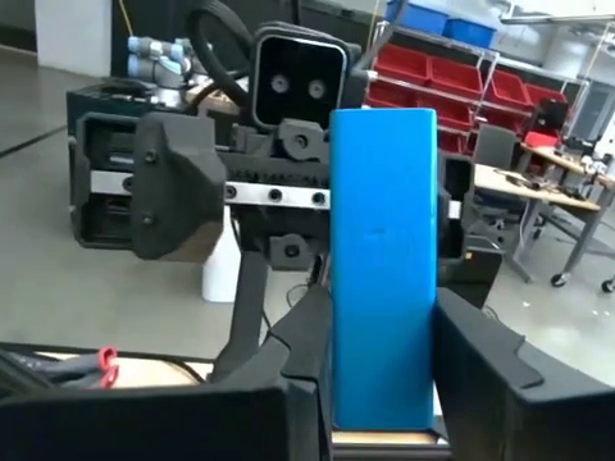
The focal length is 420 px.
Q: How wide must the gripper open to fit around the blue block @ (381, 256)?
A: about 0.024 m
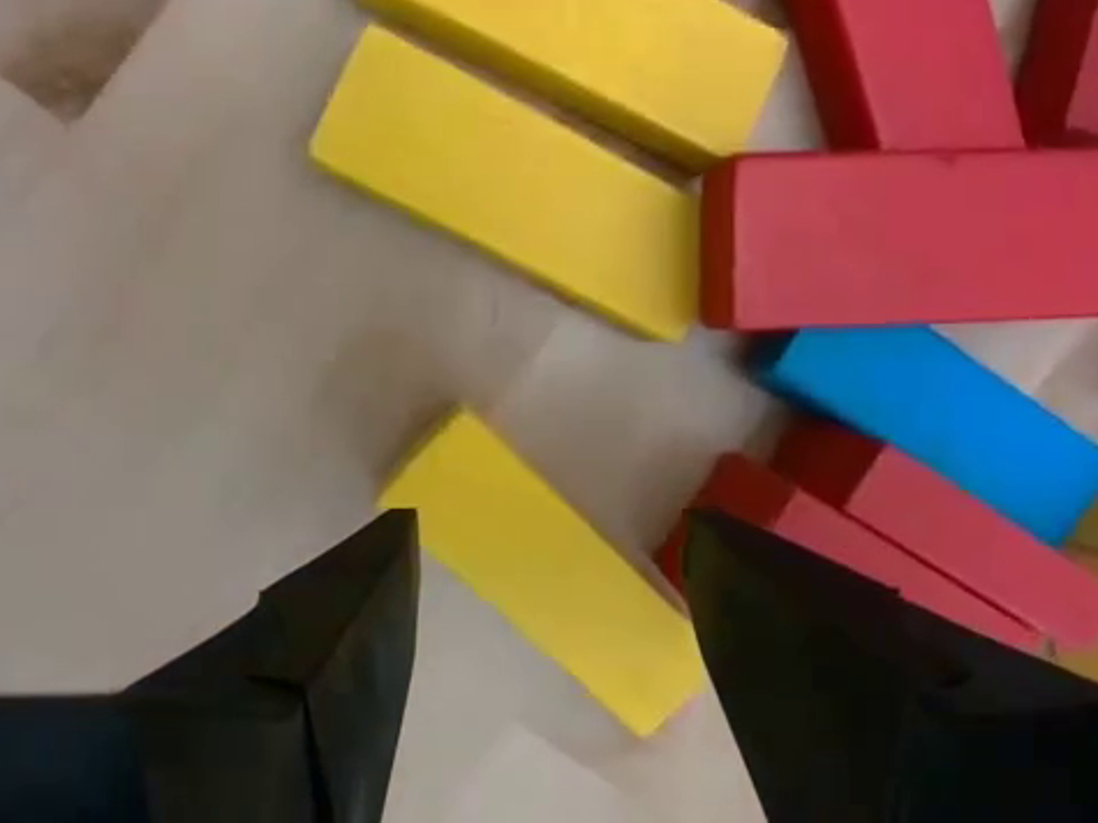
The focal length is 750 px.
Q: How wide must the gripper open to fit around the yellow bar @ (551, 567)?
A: about 0.024 m
